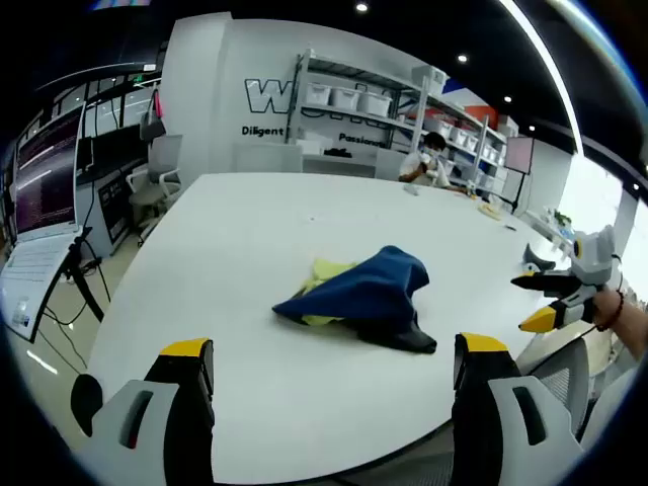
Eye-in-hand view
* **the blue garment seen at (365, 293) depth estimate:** 11 inches
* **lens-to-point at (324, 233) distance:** 23 inches
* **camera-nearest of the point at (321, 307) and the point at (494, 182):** The point at (321, 307)
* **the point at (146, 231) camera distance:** 57 inches
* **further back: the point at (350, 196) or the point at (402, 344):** The point at (350, 196)
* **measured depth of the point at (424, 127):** 102 inches
